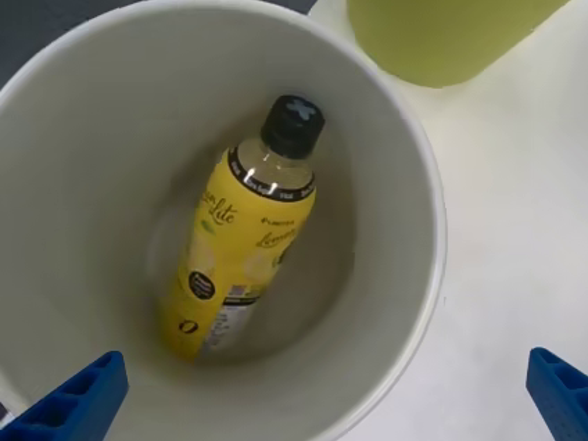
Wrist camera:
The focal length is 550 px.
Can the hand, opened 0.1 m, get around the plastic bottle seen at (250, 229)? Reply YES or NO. YES
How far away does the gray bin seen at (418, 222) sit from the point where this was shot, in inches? 10.2 in
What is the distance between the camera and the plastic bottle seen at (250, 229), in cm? 31.8 cm
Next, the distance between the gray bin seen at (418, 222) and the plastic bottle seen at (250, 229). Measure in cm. 10.6 cm
